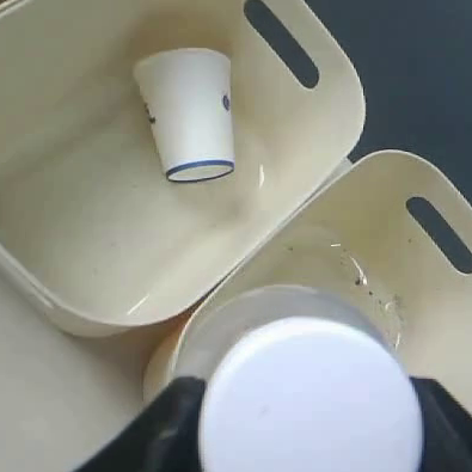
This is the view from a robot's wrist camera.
**Question:** What's the overall length of the cup in cm? Just the number.
**Answer:** 9.7

**Question:** Please work out how wide the cup is. In cm, please. Just the number.
**Answer:** 6.2

**Question:** What's the distance to the cup from the camera position in cm? Just the number.
**Answer:** 43.3

